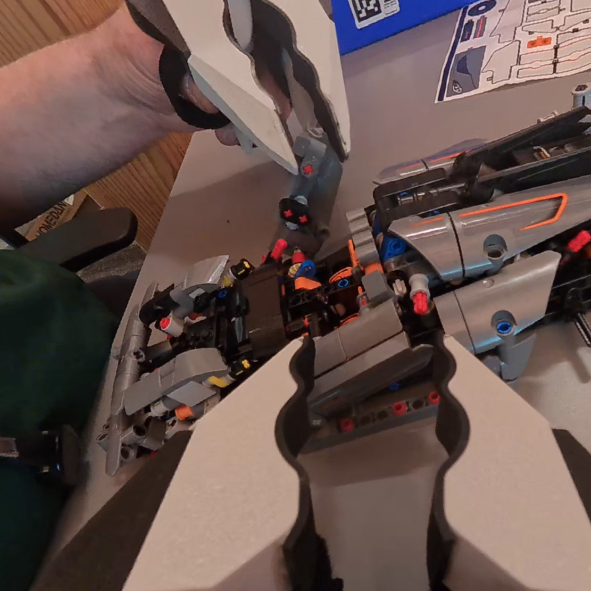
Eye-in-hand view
Q: What's the depth to pixel [44, 29]?
[a] 37 inches [b] 24 inches
A: [b]
Q: is the camera less than 6 inches away from pixel [32, 181]
[a] No [b] Yes
A: [a]
Q: How far is pixel [244, 341] away from pixel [265, 19]?
[a] 12 inches [b] 3 inches [c] 6 inches
A: [c]
Q: Roughly how much farther back than pixel [265, 19] is pixel [588, 37]? Roughly is fine.
A: 2 inches.
